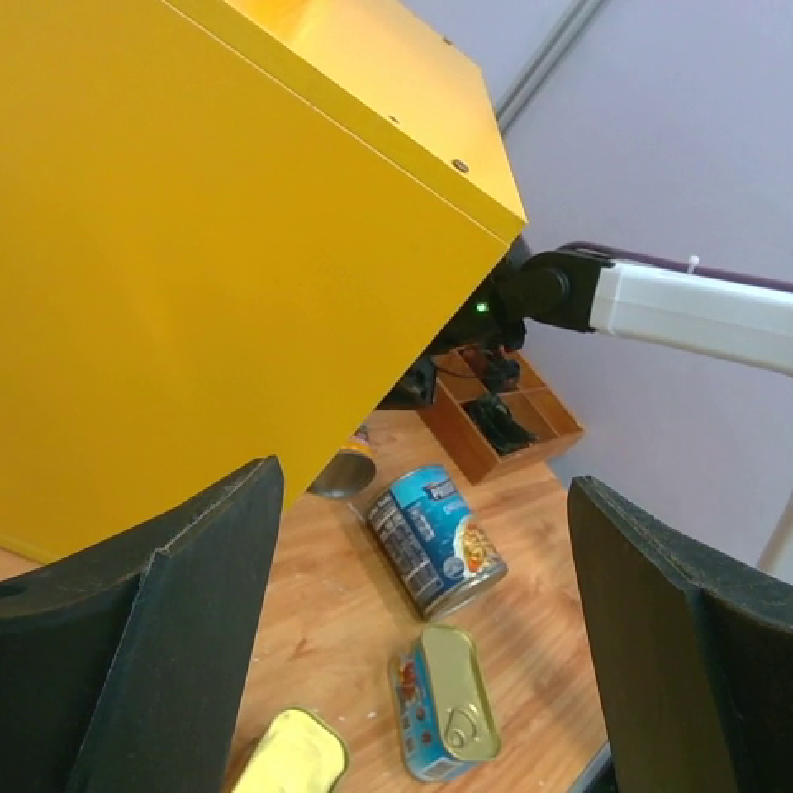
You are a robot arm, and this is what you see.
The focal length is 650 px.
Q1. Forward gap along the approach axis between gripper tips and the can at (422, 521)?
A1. 19.4 cm

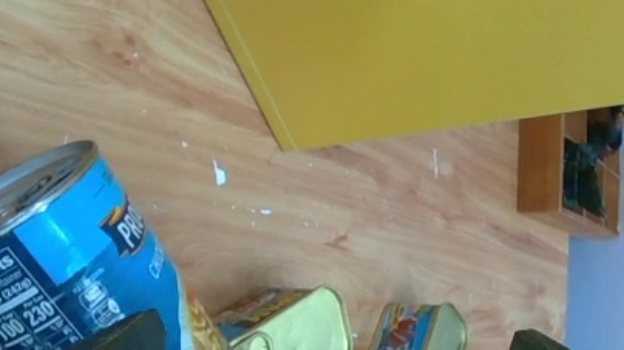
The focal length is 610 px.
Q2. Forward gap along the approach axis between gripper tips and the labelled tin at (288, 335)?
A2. 9.5 cm

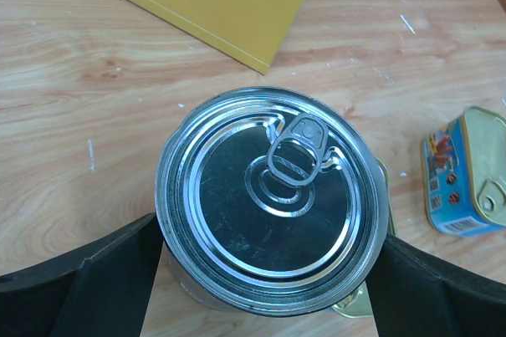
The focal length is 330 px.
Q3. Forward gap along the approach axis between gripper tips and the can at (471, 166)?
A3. 9.0 cm

